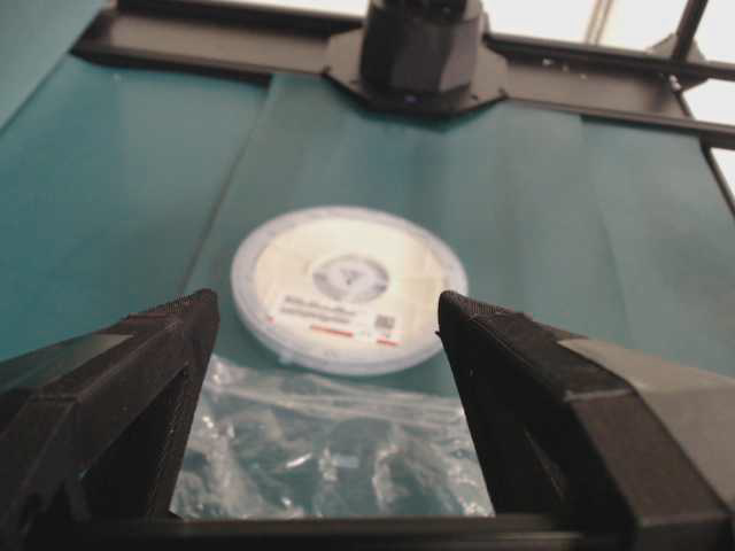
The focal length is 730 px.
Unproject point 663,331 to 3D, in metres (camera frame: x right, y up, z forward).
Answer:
(0.228, -0.044, 0.537)

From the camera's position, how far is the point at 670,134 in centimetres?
75.4

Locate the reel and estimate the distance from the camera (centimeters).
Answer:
(347, 288), 52.8 centimeters

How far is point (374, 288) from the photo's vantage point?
53.1 cm

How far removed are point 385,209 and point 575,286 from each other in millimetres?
166

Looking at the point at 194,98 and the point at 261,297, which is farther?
the point at 194,98

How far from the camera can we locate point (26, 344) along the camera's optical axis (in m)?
0.476

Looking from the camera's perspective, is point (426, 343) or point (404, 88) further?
point (404, 88)

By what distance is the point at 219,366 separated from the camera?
473mm

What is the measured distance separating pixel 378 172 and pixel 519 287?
0.568 feet

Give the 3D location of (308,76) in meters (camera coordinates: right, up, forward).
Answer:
(-0.048, 0.206, 0.771)

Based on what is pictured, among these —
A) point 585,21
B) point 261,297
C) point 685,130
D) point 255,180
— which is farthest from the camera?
point 585,21

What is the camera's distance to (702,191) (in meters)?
0.679

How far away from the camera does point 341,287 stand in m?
0.528

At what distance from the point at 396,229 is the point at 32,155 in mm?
323

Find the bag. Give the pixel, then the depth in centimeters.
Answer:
(333,441), 43.8 centimeters

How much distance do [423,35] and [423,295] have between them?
0.949ft

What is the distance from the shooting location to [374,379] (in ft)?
1.560

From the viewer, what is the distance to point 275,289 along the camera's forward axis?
52.0 centimetres
